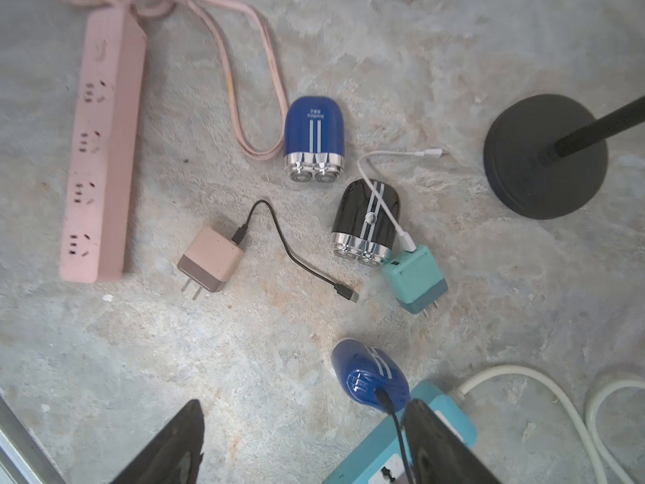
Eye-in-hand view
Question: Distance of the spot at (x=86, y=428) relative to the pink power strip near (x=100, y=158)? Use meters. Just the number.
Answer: 0.233

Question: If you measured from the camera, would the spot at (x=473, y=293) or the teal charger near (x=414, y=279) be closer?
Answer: teal charger near (x=414, y=279)

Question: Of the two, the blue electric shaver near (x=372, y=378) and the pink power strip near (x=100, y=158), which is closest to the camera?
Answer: blue electric shaver

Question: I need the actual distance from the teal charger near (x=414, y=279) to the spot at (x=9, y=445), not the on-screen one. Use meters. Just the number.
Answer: 0.398

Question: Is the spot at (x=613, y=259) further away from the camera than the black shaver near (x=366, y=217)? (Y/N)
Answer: Y

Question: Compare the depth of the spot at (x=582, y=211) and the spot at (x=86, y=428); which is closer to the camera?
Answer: spot at (x=86, y=428)

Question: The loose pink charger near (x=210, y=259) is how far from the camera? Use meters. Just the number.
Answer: 0.234

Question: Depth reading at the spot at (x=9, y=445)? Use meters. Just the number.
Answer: 0.220

